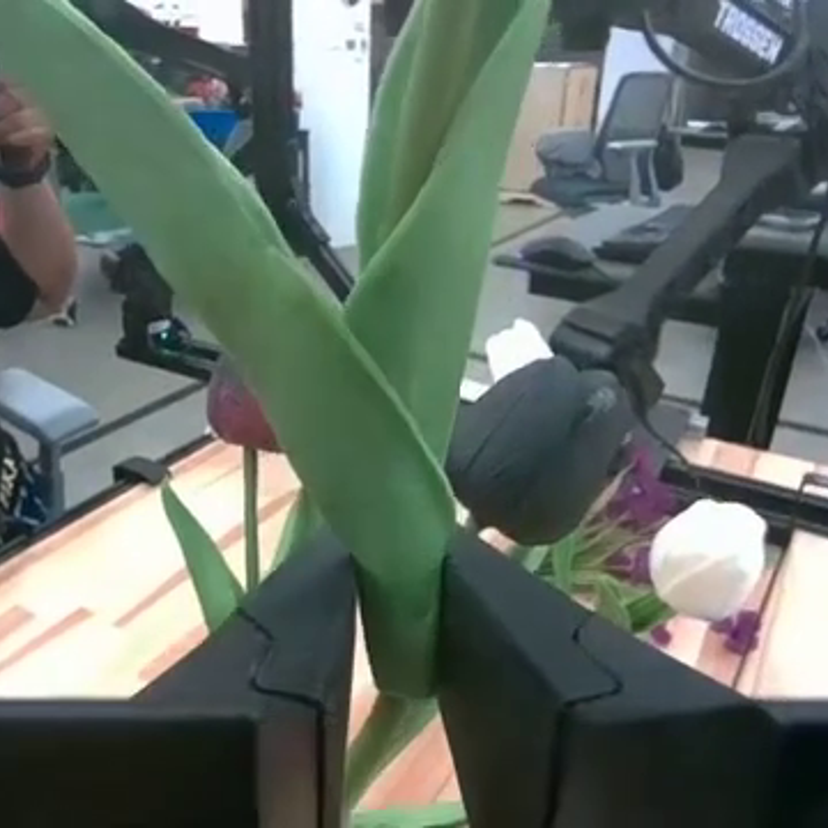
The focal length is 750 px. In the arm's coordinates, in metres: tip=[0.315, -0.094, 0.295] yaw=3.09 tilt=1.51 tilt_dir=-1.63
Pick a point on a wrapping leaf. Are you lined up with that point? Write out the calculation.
Wrapping leaf: pixel (403, 603)
Where the gripper would land, going straight down: (387, 544)
Error right in the picture ≈ 0.000 m
Error up in the picture ≈ -0.016 m
Picture right, in the arm's axes = (cos(yaw), sin(yaw)) = (cos(3.09), sin(3.09)) = (-0.999, 0.052)
Picture up, in the arm's axes = (-sin(yaw), cos(yaw)) = (-0.052, -0.999)
Move = error right · picture right + error up · picture up = 0.000 · (-0.999, 0.052) + (-0.016) · (-0.052, -0.999) = (0.001, 0.016) m
Goal = tip + move = (0.315, -0.094) + (0.001, 0.016) = (0.316, -0.078) m
Distance to move = √(0.001² + 0.016²) = 0.016 m
Lined up (within 0.02 m)? 0.016 < 0.02, so yes
